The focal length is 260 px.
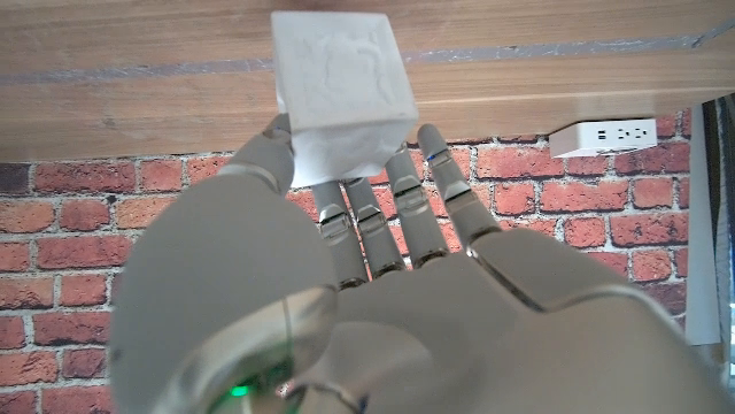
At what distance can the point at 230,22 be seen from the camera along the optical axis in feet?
0.62

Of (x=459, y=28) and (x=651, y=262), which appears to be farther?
(x=651, y=262)

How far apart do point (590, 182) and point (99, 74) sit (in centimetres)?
77.7

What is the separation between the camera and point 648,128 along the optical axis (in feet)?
1.44

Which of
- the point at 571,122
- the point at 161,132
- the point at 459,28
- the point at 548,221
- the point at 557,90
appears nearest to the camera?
the point at 459,28

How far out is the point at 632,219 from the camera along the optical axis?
0.53 metres

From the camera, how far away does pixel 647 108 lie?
1.331 ft

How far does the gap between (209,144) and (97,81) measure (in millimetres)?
200

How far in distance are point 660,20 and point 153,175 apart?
0.73 metres

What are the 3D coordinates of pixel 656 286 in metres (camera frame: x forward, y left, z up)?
(0.533, -0.614, -0.140)

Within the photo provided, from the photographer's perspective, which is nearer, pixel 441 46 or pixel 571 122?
pixel 441 46

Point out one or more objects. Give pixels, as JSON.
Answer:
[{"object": "small block", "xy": [343, 79]}]

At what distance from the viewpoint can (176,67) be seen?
0.24m

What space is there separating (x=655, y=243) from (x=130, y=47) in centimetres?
88.1

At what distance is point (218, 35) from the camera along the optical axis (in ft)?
0.66

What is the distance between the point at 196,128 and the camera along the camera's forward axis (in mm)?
377

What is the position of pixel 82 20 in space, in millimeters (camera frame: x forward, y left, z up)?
(180, 197, 125)

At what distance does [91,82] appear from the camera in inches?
9.90
